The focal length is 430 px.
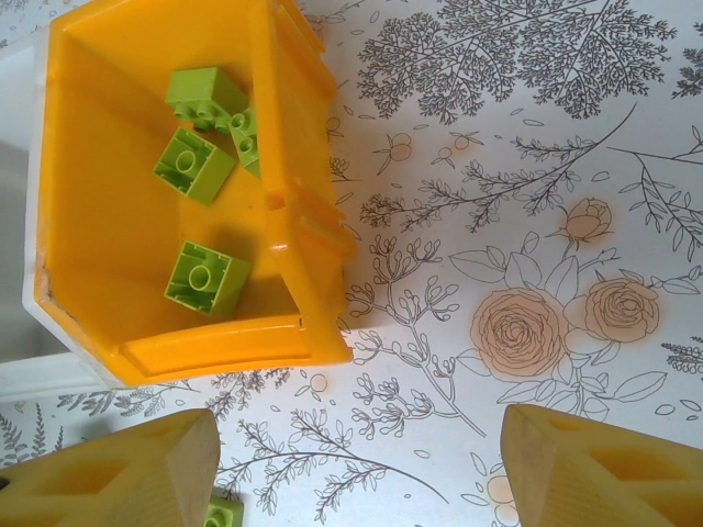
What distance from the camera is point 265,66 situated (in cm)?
15.9

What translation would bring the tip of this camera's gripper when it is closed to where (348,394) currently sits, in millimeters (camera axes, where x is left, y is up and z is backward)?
(4, -28, -114)

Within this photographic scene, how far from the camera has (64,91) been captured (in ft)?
0.65

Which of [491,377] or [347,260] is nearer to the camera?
[491,377]

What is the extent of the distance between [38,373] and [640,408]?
28.3 centimetres

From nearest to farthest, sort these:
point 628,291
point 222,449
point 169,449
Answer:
point 169,449
point 628,291
point 222,449

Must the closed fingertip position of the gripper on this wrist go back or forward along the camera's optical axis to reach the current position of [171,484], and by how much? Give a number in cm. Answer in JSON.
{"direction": "back", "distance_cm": 2.1}

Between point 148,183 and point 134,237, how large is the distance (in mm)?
34

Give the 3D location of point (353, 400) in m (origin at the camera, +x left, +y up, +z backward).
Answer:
(0.001, -0.066, -0.206)

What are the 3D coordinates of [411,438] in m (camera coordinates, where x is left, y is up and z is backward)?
(-0.026, -0.079, -0.193)

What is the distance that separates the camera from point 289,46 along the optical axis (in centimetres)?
17.5

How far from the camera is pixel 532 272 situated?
0.615 feet

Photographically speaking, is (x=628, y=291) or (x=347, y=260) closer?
(x=628, y=291)

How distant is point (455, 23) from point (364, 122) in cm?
6.8

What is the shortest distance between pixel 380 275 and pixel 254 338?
0.222ft

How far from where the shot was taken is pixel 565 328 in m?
0.18

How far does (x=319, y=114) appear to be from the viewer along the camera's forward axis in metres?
0.21

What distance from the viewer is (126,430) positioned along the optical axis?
0.260 feet

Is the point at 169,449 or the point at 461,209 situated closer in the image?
the point at 169,449

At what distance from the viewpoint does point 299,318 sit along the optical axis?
17.1cm

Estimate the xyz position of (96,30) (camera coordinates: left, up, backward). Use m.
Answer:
(0.124, 0.112, -0.203)

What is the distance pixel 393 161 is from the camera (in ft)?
0.72

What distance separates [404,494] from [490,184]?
14.6 centimetres

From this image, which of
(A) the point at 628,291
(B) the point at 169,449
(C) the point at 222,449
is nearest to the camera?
(B) the point at 169,449

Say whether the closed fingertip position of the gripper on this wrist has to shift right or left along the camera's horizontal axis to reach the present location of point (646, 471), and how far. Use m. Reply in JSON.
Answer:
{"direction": "right", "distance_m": 0.047}

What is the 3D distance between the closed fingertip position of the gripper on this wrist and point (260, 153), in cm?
10.1

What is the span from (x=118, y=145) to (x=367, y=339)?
16.0 cm
